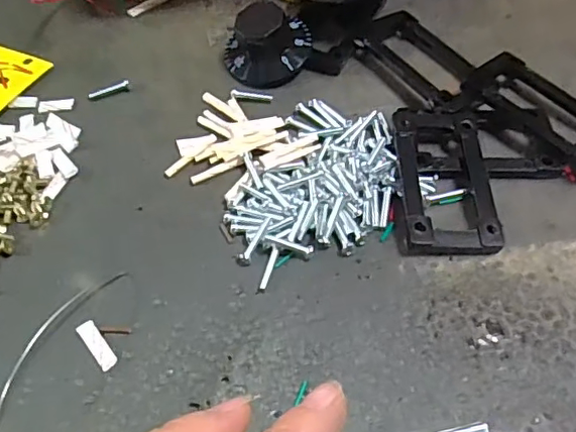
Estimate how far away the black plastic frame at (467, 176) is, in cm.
26.2
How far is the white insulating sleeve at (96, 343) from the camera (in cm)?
22.6
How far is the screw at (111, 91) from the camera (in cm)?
30.7
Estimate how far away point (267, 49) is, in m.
0.291
